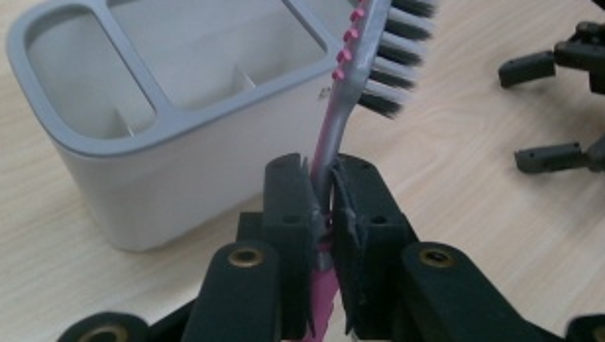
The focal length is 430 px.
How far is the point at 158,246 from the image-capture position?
9.16 inches

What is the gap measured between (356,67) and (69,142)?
94 millimetres

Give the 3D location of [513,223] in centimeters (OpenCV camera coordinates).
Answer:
(14.5, 3.6, 30.2)

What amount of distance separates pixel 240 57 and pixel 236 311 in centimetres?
21.5

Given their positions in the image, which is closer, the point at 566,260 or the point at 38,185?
the point at 38,185

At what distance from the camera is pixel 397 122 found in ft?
1.050

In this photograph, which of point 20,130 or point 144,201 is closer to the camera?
point 144,201

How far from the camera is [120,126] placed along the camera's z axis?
22.4cm

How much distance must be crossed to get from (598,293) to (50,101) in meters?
0.335

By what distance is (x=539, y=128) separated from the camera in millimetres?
355

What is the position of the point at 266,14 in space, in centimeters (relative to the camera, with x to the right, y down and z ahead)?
(-2.1, -8.7, 23.4)

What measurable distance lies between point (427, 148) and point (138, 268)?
21.1cm

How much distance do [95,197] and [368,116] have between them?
20.5 cm

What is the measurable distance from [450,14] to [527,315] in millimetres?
268

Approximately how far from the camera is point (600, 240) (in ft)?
1.029

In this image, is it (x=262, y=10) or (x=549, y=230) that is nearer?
(x=262, y=10)

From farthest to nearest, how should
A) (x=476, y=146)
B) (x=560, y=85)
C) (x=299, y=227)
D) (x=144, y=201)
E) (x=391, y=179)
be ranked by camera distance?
(x=560, y=85)
(x=476, y=146)
(x=391, y=179)
(x=144, y=201)
(x=299, y=227)

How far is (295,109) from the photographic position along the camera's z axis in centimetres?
18.5

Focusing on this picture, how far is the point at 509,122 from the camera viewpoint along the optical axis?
35.0 cm

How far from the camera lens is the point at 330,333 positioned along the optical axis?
23.6cm

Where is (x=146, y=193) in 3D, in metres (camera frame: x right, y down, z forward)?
(-0.064, 0.009, 0.170)

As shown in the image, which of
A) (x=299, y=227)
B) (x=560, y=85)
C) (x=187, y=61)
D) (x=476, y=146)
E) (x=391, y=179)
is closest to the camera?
(x=299, y=227)

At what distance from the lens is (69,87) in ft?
0.585
